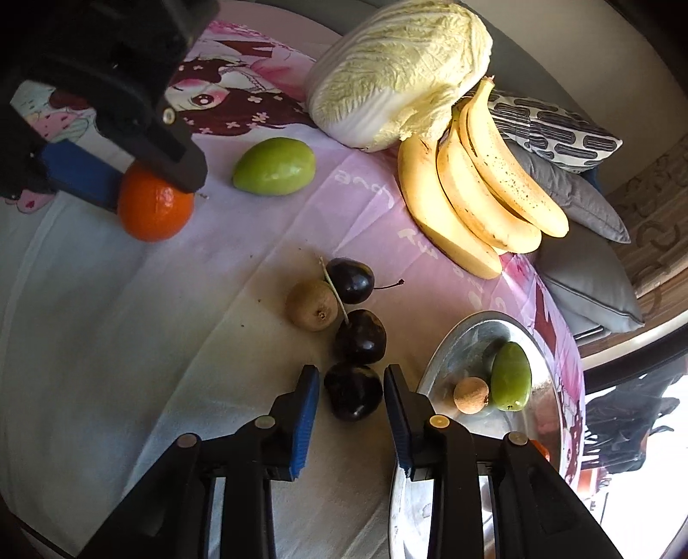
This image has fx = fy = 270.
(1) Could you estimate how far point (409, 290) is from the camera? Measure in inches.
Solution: 7.1
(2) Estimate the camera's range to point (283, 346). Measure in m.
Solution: 0.122
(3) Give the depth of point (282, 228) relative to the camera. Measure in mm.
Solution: 146
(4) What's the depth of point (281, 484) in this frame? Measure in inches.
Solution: 3.7
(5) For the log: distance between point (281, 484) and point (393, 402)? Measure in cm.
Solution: 6.3
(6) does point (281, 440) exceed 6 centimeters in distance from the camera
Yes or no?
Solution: Yes.
